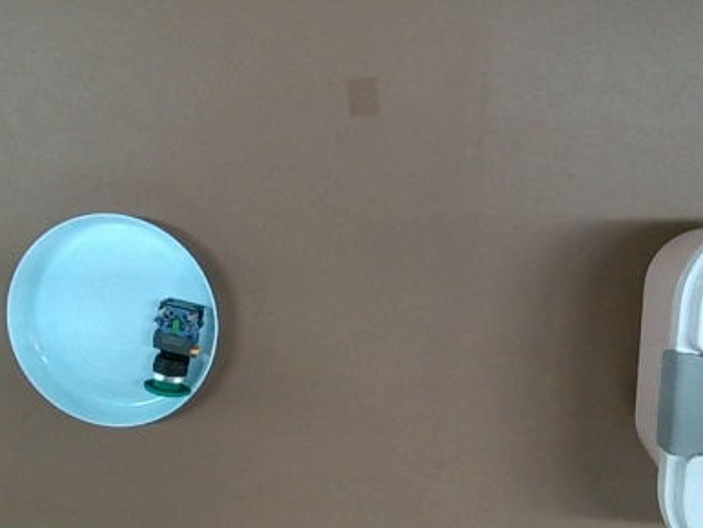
Q: For this image, is the surface at <492, 226> less than 95 centimeters away from the camera? Format: JSON
A: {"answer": true}
Q: The surface at <115, 396> is less than 100 centimeters from camera, true? Format: JSON
A: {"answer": true}
Q: how far between the surface at <525, 235> and the surface at <492, 226>
Answer in cm. Format: JSON
A: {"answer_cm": 2.7}
